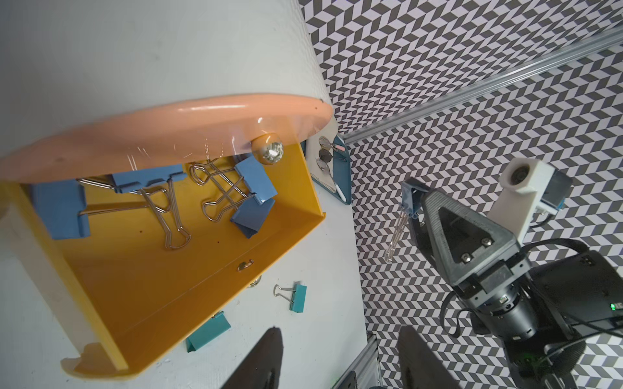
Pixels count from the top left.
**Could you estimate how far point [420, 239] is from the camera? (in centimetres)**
21.2cm

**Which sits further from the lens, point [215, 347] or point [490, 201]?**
point [490, 201]

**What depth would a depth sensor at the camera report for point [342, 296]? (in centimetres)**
65.6cm

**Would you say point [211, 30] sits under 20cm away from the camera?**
yes

